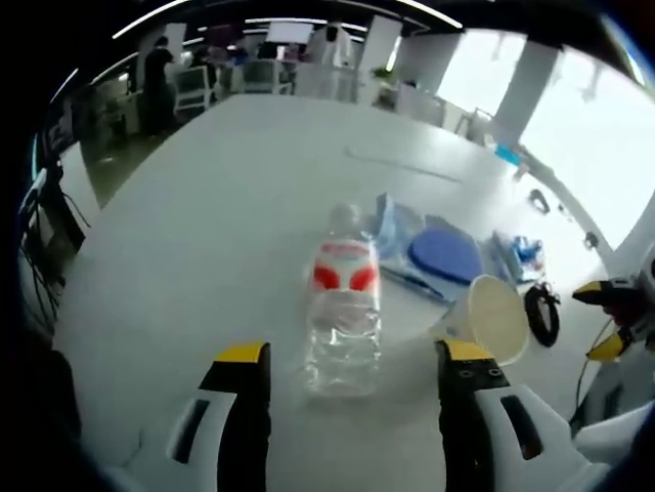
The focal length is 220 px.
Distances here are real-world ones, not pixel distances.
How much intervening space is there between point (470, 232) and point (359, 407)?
312mm

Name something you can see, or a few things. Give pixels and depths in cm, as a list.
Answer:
- white table (205, 226): 21.0 cm

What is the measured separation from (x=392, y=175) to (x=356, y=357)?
32.3 centimetres

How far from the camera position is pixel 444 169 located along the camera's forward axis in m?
0.486

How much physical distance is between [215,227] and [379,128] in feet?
1.831

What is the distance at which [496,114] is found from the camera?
6.584 feet

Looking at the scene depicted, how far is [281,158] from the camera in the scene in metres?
0.337

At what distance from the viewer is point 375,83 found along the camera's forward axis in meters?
2.549

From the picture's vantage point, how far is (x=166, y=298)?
5.77 inches

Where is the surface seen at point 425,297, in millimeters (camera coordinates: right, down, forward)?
(81, 48, 218)

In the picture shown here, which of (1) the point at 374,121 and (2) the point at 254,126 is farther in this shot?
(1) the point at 374,121

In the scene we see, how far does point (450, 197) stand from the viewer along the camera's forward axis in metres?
0.388

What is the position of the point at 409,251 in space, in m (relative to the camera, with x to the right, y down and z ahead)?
(0.070, -0.001, 0.244)

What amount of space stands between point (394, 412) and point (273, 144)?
1.476ft

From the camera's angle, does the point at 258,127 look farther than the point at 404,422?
Yes

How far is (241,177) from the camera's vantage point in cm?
28.0

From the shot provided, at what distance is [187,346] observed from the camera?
129mm
